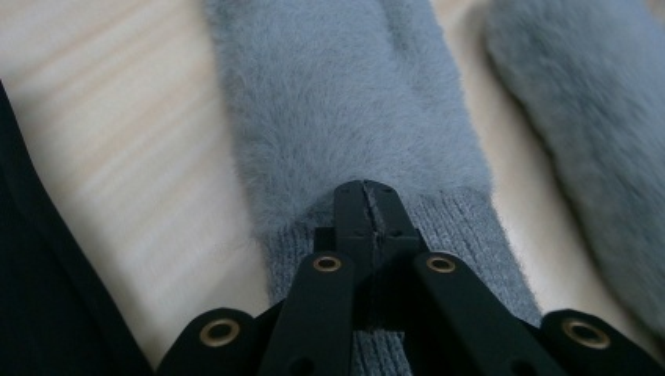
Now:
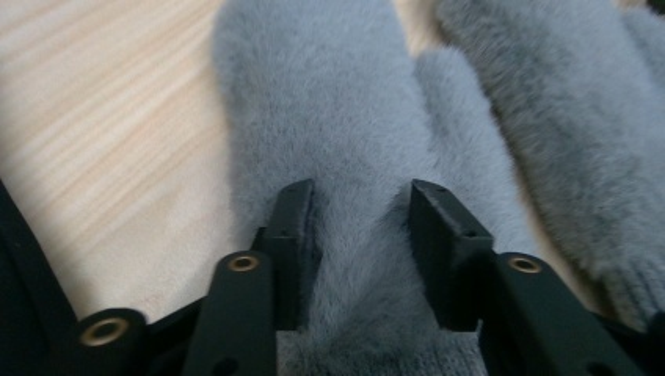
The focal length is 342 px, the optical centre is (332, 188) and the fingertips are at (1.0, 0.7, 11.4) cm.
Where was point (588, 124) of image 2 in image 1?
[660, 183]
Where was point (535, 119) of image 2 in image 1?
[601, 172]
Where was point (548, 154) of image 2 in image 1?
[612, 206]
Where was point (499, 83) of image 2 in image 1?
[561, 130]
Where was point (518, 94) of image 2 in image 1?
[582, 144]
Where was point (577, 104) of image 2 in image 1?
[649, 161]
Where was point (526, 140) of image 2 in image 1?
[586, 187]
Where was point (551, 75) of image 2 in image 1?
[620, 130]
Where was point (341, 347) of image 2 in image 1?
out of view
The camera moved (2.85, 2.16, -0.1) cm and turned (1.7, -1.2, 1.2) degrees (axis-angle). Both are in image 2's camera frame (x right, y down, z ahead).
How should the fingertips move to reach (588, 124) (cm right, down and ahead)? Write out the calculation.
Same point in image 1: (660, 183)
Lens distortion: small
Without the rotation = (660, 183) rotated by (-1.7, 1.2, -1.2) degrees = (674, 186)
Parallax in x = 674 - 588 = 86 px
Pixels from centre = 674 - 332 = 342 px
Depth = (focal length * move right - pixels from centre * move ahead) / parallax = (342 * 2.85 - 342 * (-0.1)) / 86 = (974.7 - (-34.2)) / 86 = 1008.9 / 86 = 11.7 cm
Right of the camera = (x - centre x) * depth / focal length = (588 - 332) * 11.7 / 342 = 8.8 cm
Down from the camera = (y - centre y) * depth / focal length = (124 - 188) * 11.7 / 342 = -2.2 cm
From the fingertips = (right, down, depth) - fingertips = (8.8, -2.2, 11.7) - (1.0, 0.7, 11.4) = (7.8, -2.9, 0.3) cm
Between the fingers? no
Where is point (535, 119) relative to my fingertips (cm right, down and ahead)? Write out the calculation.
Same point in image 1: (601, 172)
Lens distortion: small
Without the rotation = (601, 172) rotated by (-1.7, 1.2, -1.2) degrees = (612, 176)
Parallax in x = 612 - 535 = 77 px
Pixels from centre = 612 - 332 = 280 px
Depth = (focal length * move right - pixels from centre * move ahead) / parallax = (342 * 2.85 - 280 * (-0.1)) / 77 = (974.7 - (-28)) / 77 = 1002.7 / 77 = 13.0 cm
Right of the camera = (x - centre x) * depth / focal length = (535 - 332) * 13.0 / 342 = 7.7 cm
Down from the camera = (y - centre y) * depth / focal length = (119 - 188) * 13.0 / 342 = -2.6 cm
From the fingertips = (right, down, depth) - fingertips = (7.7, -2.6, 13.0) - (1.0, 0.7, 11.4) = (6.7, -3.3, 1.6) cm
Between the fingers? no
